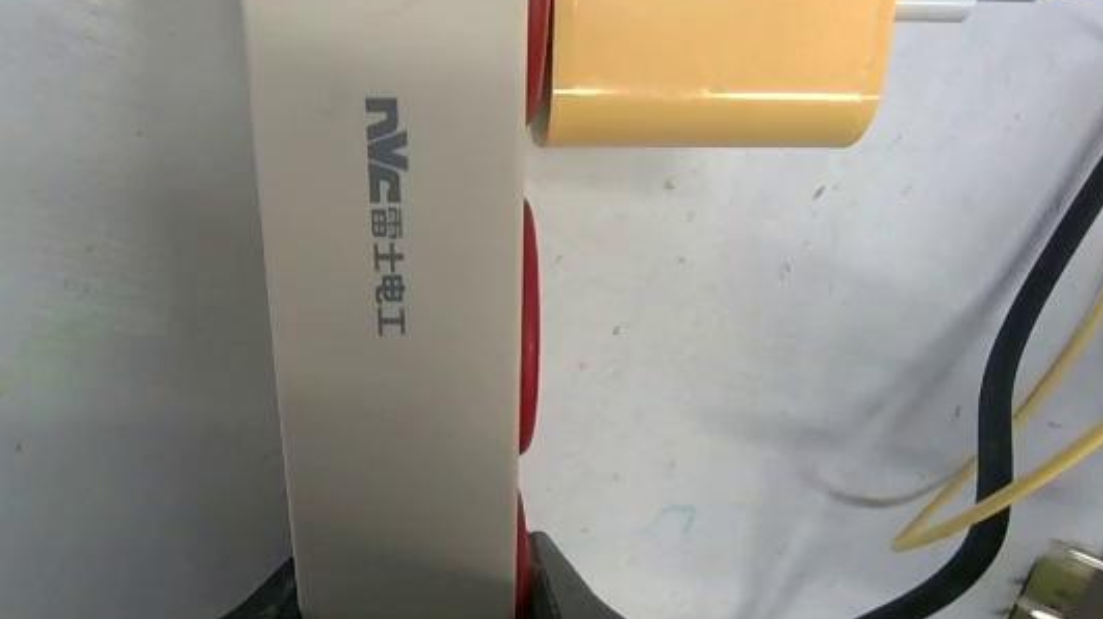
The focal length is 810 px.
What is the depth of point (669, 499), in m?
0.19
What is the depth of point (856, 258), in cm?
19.6
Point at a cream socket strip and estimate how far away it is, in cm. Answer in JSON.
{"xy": [391, 323], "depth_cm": 9.1}
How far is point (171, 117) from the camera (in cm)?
11.5
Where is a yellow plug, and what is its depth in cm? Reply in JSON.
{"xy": [713, 13], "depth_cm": 9.8}
